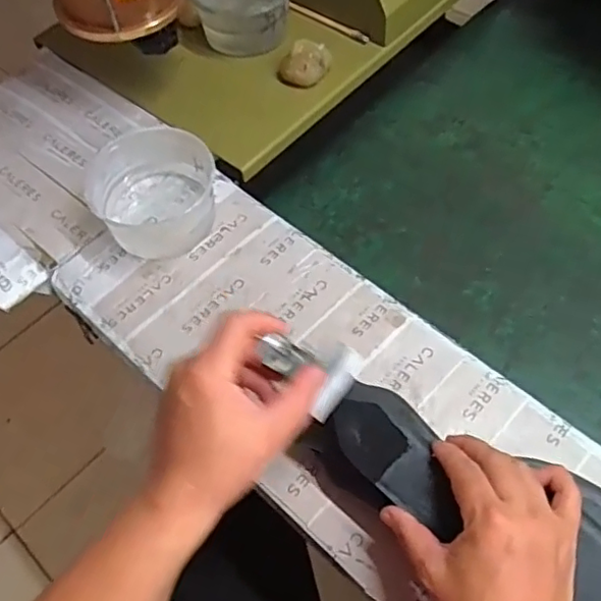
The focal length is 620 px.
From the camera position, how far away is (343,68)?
0.74 meters

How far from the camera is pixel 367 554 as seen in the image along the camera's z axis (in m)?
0.44

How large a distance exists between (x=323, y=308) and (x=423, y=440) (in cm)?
16.5

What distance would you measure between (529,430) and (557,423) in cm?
2.6

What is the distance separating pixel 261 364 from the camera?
391mm

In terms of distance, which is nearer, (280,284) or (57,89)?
(280,284)

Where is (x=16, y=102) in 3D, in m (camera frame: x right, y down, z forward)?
(-0.328, -0.229, 0.715)

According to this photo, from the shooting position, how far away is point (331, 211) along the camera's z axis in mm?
686

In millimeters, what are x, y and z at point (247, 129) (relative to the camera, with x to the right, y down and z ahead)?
(-68, -216, 784)

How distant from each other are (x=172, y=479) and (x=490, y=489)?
183 millimetres

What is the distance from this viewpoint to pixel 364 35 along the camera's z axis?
72.5 cm

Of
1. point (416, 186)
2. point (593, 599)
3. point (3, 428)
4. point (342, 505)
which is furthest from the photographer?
point (3, 428)

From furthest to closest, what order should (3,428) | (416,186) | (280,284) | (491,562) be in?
(3,428) > (416,186) > (280,284) > (491,562)

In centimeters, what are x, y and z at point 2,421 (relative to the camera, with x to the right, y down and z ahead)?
(-68.2, 27.6, 141.5)

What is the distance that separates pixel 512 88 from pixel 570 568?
58.4 centimetres

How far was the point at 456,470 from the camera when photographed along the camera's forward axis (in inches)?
14.97

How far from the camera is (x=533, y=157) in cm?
69.4

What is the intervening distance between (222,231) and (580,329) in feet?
1.14

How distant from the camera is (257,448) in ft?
1.16

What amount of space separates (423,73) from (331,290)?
15.94 inches

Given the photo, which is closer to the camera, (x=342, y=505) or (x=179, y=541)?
(x=179, y=541)

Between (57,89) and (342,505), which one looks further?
(57,89)

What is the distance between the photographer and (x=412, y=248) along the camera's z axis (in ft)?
2.12
